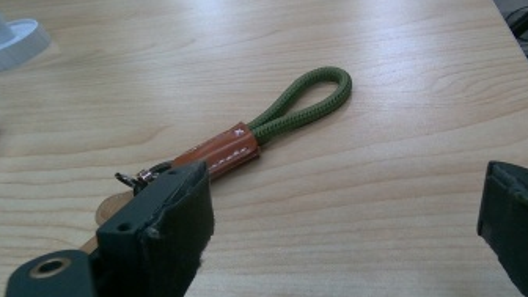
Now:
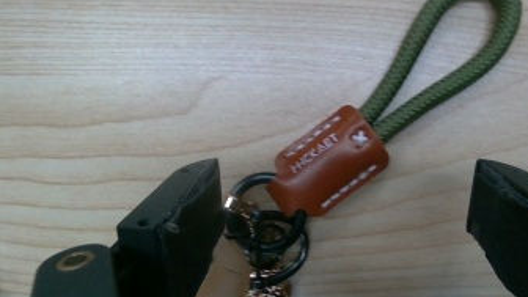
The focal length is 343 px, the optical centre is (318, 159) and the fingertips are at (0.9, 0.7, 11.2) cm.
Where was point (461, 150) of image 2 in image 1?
[317, 151]
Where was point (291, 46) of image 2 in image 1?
[218, 109]
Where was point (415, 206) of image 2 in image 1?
[279, 186]
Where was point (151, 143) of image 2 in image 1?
[112, 159]
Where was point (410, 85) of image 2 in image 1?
[283, 116]
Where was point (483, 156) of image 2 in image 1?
[333, 154]
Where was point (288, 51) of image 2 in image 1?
[214, 110]
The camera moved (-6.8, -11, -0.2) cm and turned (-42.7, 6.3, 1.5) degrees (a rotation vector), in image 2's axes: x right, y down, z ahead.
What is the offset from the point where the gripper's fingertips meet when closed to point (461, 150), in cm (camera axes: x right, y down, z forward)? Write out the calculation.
In image 1: (317, 151)
Lens distortion: small
Corrected for the turn = (317, 151) rotated by (42.7, -6.3, -1.5) degrees = (264, -174)
Shift in y = -174 − 150 = -324 px
Pixels from centre = -174 − 159 = -333 px
Depth = (focal length × move down − pixels from centre × move ahead) / shift = (343 × (-11) − (-333) × (-0.2)) / (-324) = (-3773 − 66.6) / (-324) = -3839.6 / (-324) = 11.9 cm
Right of the camera = (x − centre x) × depth / focal length = (461 − 318) × 11.9 / 343 = 5.0 cm
Down from the camera = (y − centre y) × depth / focal length = (150 − 159) × 11.9 / 343 = -0.3 cm
From the fingertips = (right, down, depth) − fingertips = (5.0, -0.3, 11.9) − (0.9, 0.7, 11.2) = (4.1, -1.0, 0.7) cm
Between the fingers? maybe
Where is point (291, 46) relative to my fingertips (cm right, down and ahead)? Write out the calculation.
In image 1: (218, 109)
Lens distortion: small
Corrected for the turn = (218, 109) rotated by (42.7, -6.3, -1.5) degrees = (93, -275)
Shift in y = -275 − 46 = -321 px
Pixels from centre = -275 − 159 = -434 px
Depth = (focal length × move down − pixels from centre × move ahead) / shift = (343 × (-11) − (-434) × (-0.2)) / (-321) = (-3773 − 86.8) / (-321) = -3859.8 / (-321) = 12.0 cm
Right of the camera = (x − centre x) × depth / focal length = (291 − 318) × 12.0 / 343 = -0.9 cm
Down from the camera = (y − centre y) × depth / focal length = (46 − 159) × 12.0 / 343 = -4.0 cm
From the fingertips = (right, down, depth) − fingertips = (-0.9, -4.0, 12.0) − (0.9, 0.7, 11.2) = (-1.8, -4.7, 0.8) cm
Between the fingers? no
